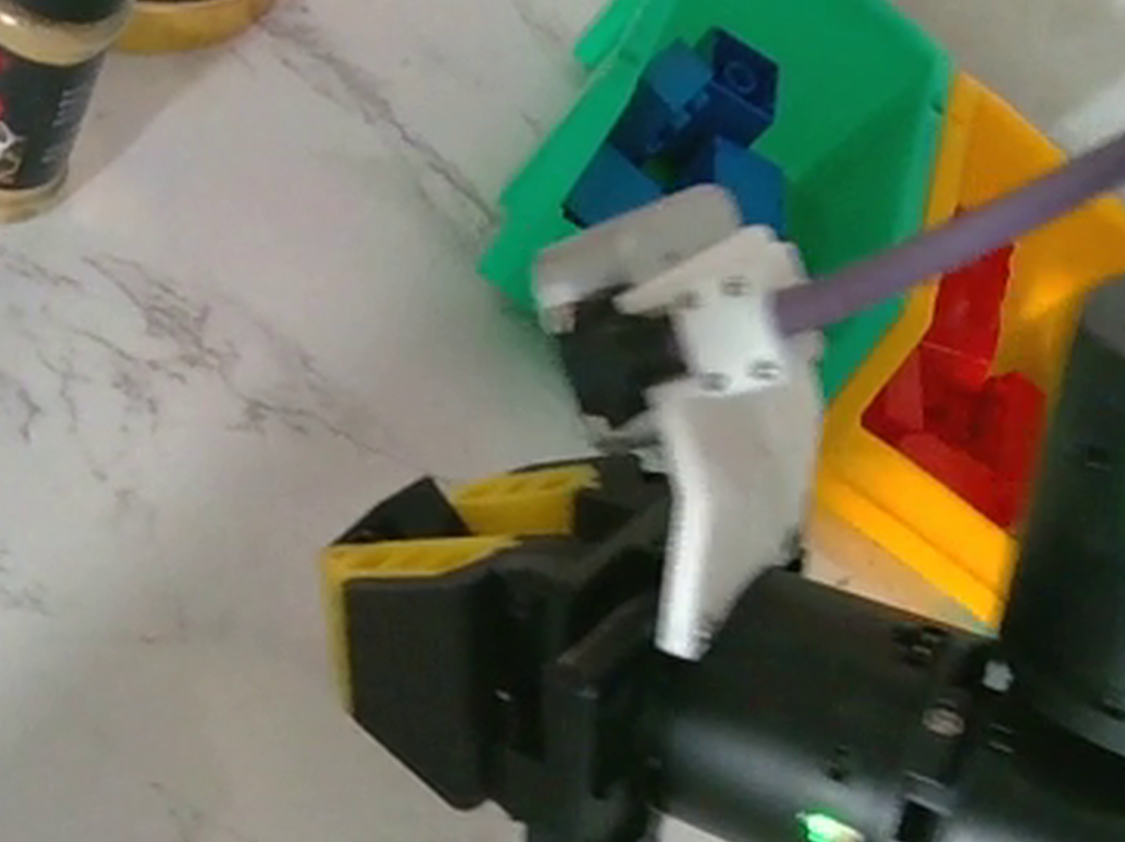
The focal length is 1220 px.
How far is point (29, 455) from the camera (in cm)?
31.8
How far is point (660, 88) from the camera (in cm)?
41.5
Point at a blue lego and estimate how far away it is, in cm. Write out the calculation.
Location: (762, 197)
Endpoints: (690, 157), (784, 204)
Apparent size = √((784 - 690)² + (204 - 157)²) = 105 px
Real size ≈ 3.9 cm
Distance = focal length · real size / apparent size = 1220 · 3.9 / 105 = 45.3 cm
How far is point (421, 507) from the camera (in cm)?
29.8
